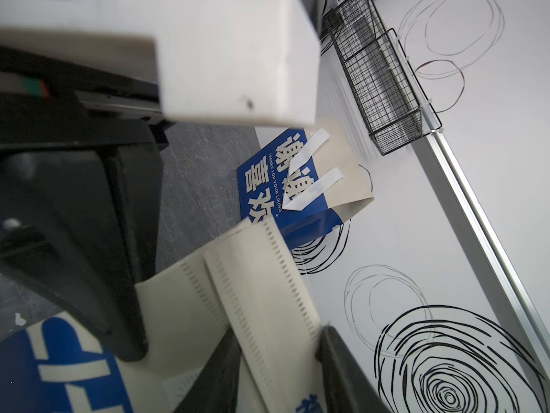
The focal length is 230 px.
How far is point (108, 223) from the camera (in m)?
0.08
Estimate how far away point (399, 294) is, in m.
0.55
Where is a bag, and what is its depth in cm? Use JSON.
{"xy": [311, 201], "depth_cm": 41.2}
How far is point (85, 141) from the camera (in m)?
0.07
